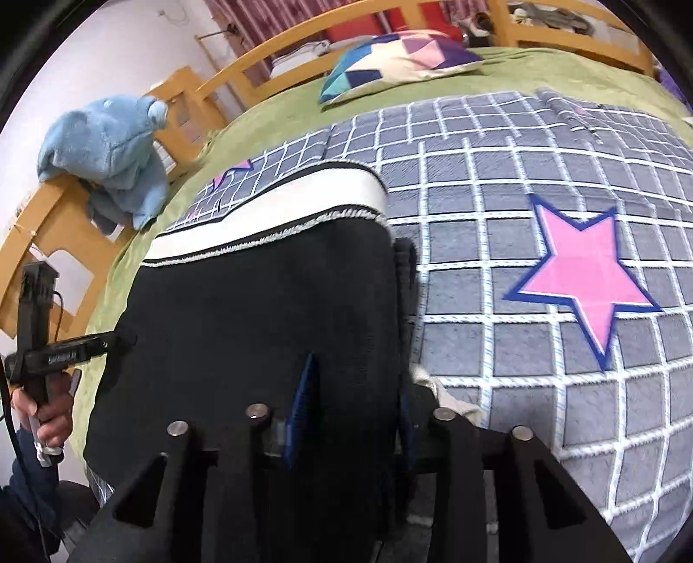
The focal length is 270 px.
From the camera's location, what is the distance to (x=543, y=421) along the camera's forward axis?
0.319 ft

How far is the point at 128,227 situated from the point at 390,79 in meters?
0.82

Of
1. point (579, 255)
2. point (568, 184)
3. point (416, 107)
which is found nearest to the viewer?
point (579, 255)

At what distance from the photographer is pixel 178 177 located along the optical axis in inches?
29.59

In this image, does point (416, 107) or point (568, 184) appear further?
point (416, 107)

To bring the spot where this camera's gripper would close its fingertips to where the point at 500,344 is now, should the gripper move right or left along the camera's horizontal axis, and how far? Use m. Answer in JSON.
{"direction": "right", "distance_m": 0.081}

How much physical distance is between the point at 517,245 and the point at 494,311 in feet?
0.17

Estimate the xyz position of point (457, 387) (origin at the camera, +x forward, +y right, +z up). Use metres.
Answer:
(0.126, 0.055, -0.048)

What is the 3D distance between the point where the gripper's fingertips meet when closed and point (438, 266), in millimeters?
88

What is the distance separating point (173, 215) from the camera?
50.7 cm

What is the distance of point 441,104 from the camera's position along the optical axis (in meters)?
0.30

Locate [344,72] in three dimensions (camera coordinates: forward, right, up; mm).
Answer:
(425, -15, 477)

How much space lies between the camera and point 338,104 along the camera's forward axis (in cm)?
47.0

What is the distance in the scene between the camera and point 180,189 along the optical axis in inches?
24.88

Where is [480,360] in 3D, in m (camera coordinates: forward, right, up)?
(0.129, 0.069, -0.035)

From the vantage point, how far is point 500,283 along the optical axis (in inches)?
5.77

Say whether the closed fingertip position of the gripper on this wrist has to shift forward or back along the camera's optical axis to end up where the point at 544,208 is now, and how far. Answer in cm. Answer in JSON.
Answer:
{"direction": "forward", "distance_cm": 2.2}

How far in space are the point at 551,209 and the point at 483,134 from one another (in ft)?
0.46

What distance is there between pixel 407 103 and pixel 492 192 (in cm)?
30.1

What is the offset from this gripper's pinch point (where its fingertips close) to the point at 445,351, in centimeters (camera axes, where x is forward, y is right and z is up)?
(1.0, 5.1, 0.5)

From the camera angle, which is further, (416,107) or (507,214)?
(416,107)

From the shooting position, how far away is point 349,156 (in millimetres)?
294

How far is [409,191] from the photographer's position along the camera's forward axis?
206mm

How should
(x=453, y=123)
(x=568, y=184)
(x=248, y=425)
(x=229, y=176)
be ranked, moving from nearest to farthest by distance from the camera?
(x=248, y=425) → (x=568, y=184) → (x=453, y=123) → (x=229, y=176)

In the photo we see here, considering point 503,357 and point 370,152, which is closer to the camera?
point 503,357

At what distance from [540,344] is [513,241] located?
7.2cm

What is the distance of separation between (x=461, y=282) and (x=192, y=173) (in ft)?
2.88
